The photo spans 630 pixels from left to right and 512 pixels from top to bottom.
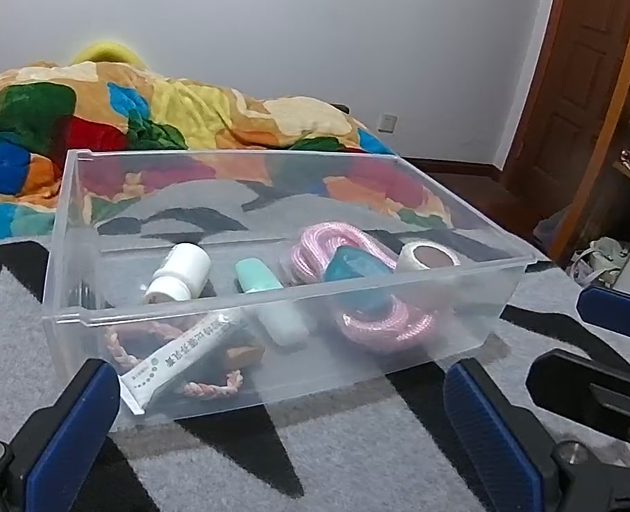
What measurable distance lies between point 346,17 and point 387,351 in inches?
70.29

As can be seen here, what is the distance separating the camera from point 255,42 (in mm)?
1570

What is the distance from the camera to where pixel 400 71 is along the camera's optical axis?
189.4cm

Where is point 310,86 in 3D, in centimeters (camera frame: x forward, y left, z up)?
(178.8, 1.4, 74.9)

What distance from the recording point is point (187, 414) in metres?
0.18

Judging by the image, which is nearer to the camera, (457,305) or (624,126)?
(457,305)

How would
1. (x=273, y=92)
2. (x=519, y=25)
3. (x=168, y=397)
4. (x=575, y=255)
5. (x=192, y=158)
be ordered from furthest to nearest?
(x=519, y=25) → (x=273, y=92) → (x=575, y=255) → (x=192, y=158) → (x=168, y=397)

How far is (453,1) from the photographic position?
174.0 cm

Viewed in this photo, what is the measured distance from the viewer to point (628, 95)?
3.399 feet

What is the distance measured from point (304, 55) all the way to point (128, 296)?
1690mm

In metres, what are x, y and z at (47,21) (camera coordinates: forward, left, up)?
(1.179, 0.977, 0.872)

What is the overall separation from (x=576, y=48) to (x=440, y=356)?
2289 millimetres

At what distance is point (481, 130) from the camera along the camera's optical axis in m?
2.31

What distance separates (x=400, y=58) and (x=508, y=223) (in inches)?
38.31

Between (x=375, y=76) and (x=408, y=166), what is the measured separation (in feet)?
5.68

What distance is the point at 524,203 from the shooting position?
2.27 meters

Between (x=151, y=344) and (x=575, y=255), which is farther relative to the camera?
(x=575, y=255)

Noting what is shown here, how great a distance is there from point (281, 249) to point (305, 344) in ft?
0.49

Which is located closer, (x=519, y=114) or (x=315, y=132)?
(x=315, y=132)

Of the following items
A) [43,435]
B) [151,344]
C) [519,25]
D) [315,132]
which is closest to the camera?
[43,435]

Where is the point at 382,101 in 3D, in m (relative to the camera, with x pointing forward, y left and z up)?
(1.970, -0.336, 0.747)

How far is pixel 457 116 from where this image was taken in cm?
218.9

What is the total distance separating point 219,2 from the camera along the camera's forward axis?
1415mm
